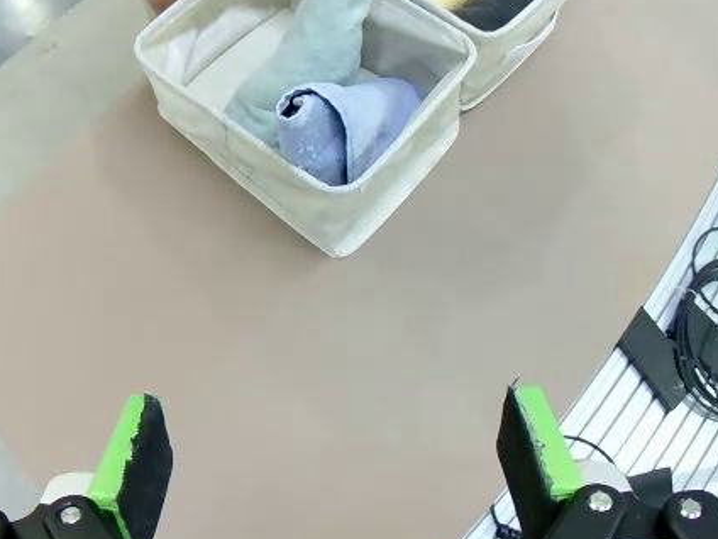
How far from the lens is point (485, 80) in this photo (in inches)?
24.99

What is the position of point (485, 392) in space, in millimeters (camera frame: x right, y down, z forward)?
(125, 121, 589)

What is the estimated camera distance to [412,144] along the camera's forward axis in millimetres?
549

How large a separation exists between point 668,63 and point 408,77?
382 millimetres

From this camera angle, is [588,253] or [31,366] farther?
[588,253]

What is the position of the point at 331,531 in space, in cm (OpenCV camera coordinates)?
(-2.3, 24.5, 53.8)

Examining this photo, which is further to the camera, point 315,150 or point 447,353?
point 447,353

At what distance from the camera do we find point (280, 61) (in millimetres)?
573

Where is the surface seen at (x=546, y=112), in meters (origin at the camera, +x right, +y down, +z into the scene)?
(0.223, -0.182, 0.687)

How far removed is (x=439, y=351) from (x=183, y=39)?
430 mm

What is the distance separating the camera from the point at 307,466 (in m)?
0.555

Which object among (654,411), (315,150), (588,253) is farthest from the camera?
(654,411)

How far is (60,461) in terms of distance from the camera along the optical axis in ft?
1.750

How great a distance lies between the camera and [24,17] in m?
1.741

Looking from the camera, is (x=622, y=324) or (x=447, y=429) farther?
(x=622, y=324)

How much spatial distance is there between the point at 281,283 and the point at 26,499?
110.8 centimetres

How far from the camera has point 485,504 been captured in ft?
1.824

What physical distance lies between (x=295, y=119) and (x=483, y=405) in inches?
12.93

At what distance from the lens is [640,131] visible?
2.269 feet

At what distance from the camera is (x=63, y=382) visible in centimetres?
55.7

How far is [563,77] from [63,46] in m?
1.599

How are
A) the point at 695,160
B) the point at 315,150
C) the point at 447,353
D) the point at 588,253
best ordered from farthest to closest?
the point at 695,160 → the point at 588,253 → the point at 447,353 → the point at 315,150

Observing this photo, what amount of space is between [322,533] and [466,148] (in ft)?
1.402
